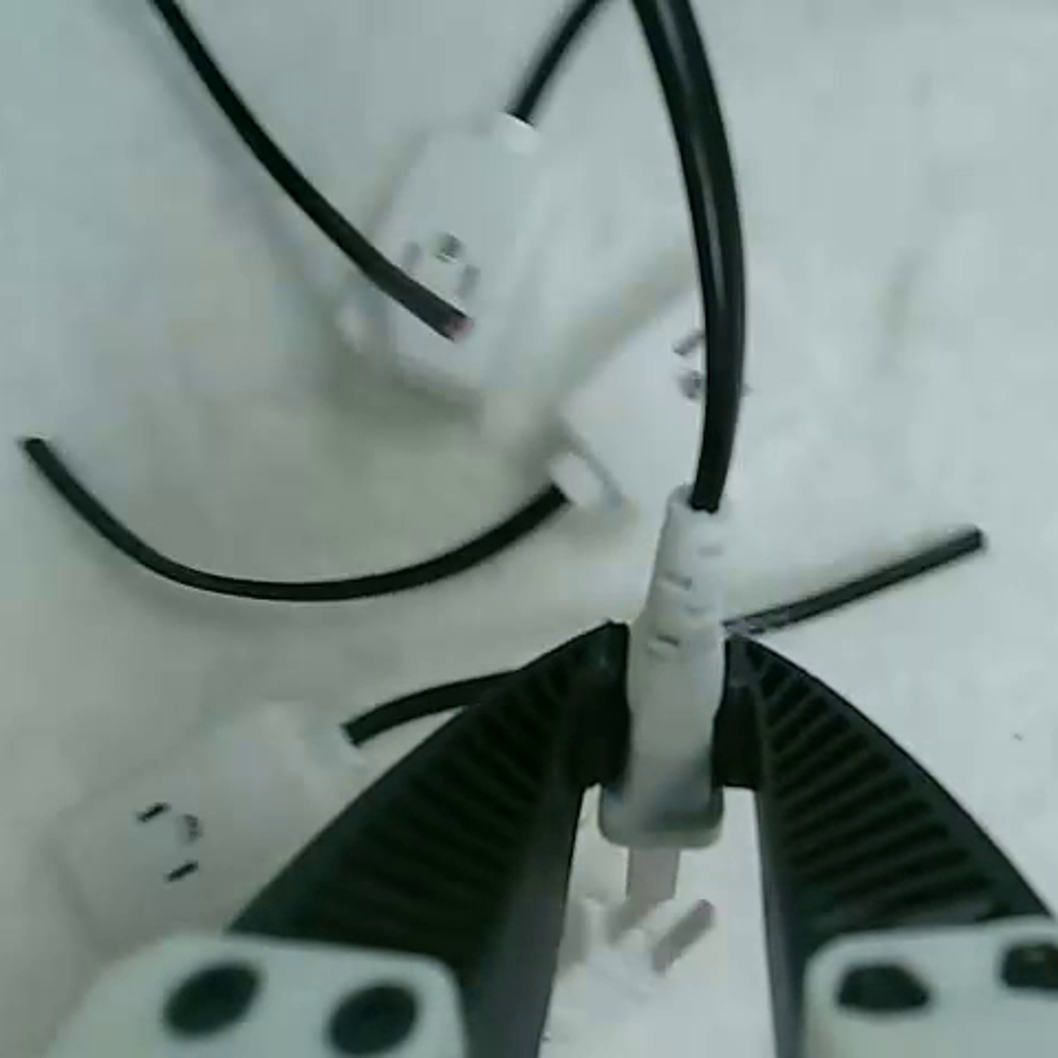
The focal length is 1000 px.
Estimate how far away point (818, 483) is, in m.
0.21
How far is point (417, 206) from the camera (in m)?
0.20
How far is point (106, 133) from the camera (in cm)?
22.3
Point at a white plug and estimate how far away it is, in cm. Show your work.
Pixel: (166, 854)
Edge pixels: (80, 907), (351, 746)
Apparent size = sqrt((351 - 80)^2 + (907 - 746)^2) = 315 px
Physical size ≈ 6.2 cm
Distance from the camera = focal length * physical size / apparent size = 1000 * 6.2 / 315 = 19.7 cm
